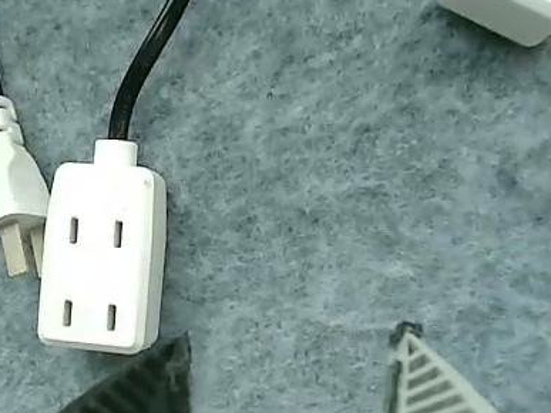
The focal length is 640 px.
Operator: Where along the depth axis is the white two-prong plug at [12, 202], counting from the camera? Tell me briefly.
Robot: Roughly 163 mm.
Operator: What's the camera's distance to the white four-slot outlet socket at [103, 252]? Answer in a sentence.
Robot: The camera is 162 mm from the white four-slot outlet socket at [103, 252].
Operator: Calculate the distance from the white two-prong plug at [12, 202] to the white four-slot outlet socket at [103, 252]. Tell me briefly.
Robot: approx 28 mm
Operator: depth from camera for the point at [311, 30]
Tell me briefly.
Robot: Looks like 179 mm.
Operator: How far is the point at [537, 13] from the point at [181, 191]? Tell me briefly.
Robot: approx 96 mm
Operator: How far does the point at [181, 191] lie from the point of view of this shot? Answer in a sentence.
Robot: The point at [181, 191] sits about 180 mm away.
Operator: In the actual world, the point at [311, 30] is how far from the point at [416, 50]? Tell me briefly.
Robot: Best guess: 28 mm.
